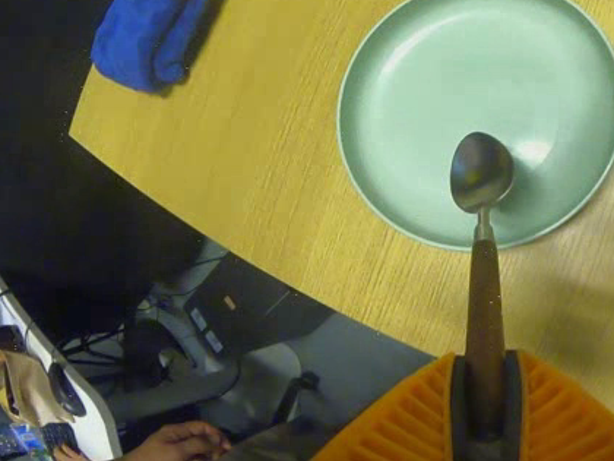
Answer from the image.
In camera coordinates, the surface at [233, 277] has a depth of 103 cm.
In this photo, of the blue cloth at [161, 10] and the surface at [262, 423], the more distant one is the surface at [262, 423].
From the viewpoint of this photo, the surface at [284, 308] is 102 cm away.
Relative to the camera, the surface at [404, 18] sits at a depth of 33 cm.
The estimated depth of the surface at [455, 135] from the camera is 33 cm.
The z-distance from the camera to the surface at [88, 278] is 129 cm.
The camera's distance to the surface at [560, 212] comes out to 27 cm.
